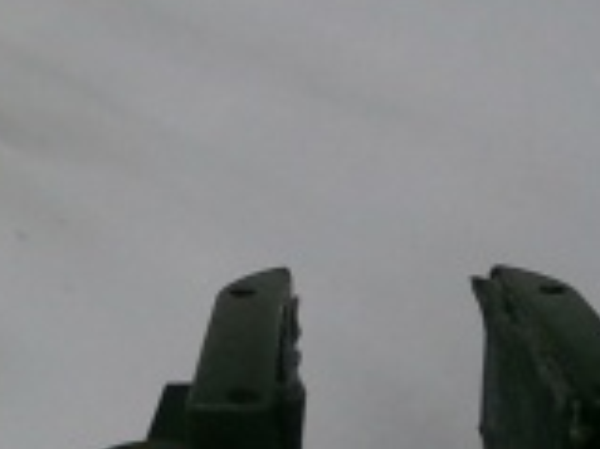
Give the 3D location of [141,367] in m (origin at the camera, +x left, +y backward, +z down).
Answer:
(0.033, -0.173, 0.030)

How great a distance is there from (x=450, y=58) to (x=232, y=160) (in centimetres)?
6.4

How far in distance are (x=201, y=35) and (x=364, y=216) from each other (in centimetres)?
8.1

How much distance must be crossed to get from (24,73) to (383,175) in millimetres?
110

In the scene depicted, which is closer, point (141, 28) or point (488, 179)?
point (488, 179)

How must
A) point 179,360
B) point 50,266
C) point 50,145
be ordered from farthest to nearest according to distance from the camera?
point 50,145 > point 50,266 > point 179,360

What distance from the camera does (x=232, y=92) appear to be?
22.1 centimetres

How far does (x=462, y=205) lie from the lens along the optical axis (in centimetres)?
18.8

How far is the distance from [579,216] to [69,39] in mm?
152

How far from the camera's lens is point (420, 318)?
0.171 m

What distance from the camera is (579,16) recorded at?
0.222m

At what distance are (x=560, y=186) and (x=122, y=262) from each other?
0.102 m

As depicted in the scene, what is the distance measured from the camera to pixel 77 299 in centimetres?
18.6

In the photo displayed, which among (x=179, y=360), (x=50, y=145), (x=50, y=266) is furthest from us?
(x=50, y=145)

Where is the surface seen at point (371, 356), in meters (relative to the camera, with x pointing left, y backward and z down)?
(-0.015, -0.167, 0.027)

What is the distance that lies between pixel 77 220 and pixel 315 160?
6.0 cm

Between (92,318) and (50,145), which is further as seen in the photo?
(50,145)

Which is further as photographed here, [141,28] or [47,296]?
[141,28]

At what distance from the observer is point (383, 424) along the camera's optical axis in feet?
0.518

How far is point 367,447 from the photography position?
0.510 ft

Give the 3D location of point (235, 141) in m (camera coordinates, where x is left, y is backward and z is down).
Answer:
(0.016, -0.210, -0.021)

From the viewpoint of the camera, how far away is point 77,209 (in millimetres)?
203

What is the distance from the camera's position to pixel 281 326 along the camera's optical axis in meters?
0.085
